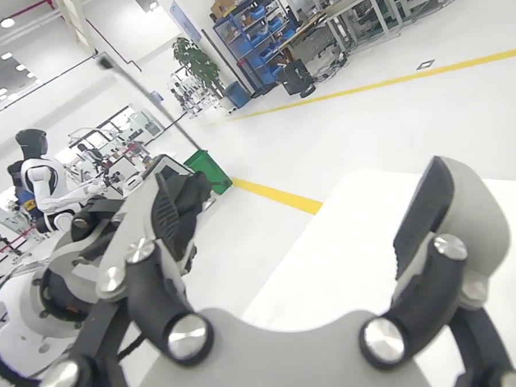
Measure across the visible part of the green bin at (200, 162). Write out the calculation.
True size ≈ 48.8 cm
Edges: (192, 154), (227, 189)
Size in the image = √((227 - 192)² + (189 - 154)²) = 49 px
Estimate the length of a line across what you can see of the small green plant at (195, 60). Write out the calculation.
True size ≈ 121.5 cm
Edges: (174, 42), (221, 84)
Size in the image = √((221 - 174)² + (84 - 42)²) = 63 px
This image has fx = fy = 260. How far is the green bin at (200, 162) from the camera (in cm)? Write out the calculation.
Depth = focal length × true size / size in the image = 260 × 48.8 / 49 = 258.9 cm
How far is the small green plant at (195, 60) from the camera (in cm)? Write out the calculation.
Depth = focal length × true size / size in the image = 260 × 121.5 / 63 = 501.4 cm
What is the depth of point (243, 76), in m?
5.08
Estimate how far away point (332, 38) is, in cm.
410.5
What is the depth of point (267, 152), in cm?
283.3
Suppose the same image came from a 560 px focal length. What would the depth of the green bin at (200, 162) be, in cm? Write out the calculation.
Depth = focal length × true size / size in the image = 560 × 48.8 / 49 = 557.7 cm
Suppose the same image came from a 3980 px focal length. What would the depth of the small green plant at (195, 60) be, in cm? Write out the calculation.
Depth = focal length × true size / size in the image = 3980 × 121.5 / 63 = 7675.7 cm
